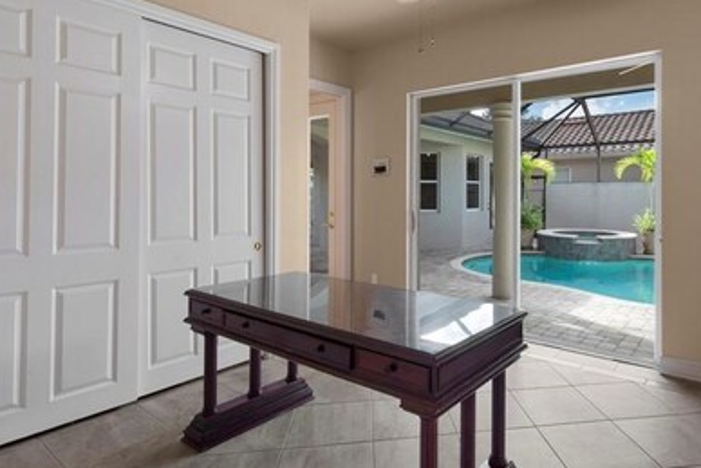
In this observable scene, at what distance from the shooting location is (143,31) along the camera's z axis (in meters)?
2.87

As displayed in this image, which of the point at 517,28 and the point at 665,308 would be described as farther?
the point at 517,28

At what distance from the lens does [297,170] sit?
3639 millimetres

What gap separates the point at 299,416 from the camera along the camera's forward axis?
2.67 meters

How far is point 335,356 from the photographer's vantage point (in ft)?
5.41

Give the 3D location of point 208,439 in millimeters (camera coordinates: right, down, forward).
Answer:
(-636, 974, 2410)

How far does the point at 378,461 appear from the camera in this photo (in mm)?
2173

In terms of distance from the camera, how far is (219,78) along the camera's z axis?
3.22 meters

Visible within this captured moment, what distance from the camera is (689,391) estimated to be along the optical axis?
99.7 inches

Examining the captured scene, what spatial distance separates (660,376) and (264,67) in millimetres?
3526

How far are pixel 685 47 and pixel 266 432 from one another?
3432 millimetres

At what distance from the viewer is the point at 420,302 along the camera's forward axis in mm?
1905

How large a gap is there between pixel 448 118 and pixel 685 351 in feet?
10.4

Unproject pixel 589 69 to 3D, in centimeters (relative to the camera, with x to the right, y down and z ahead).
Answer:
(186, -127, 315)

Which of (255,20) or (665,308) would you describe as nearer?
(665,308)

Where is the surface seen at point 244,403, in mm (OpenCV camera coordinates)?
(-516, 886, 2612)

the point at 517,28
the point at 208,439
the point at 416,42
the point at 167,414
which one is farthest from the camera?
the point at 416,42

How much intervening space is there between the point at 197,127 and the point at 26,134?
2.86 feet

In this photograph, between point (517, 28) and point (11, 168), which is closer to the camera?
point (11, 168)

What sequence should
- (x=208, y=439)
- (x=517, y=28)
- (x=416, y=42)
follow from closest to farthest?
(x=208, y=439)
(x=517, y=28)
(x=416, y=42)

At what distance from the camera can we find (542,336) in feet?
12.2

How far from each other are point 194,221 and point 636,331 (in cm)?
370

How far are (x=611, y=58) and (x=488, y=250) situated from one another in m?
5.75
